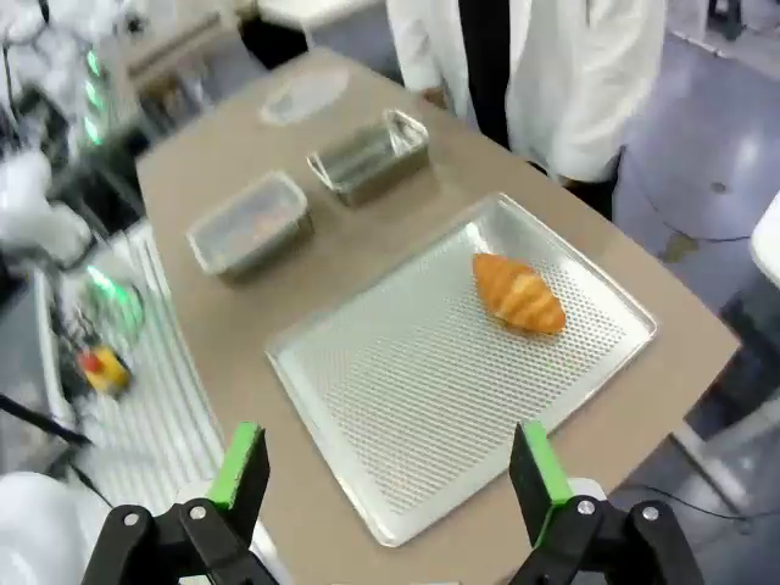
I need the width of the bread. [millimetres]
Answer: 73
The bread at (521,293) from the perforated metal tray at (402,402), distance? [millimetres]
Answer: 186
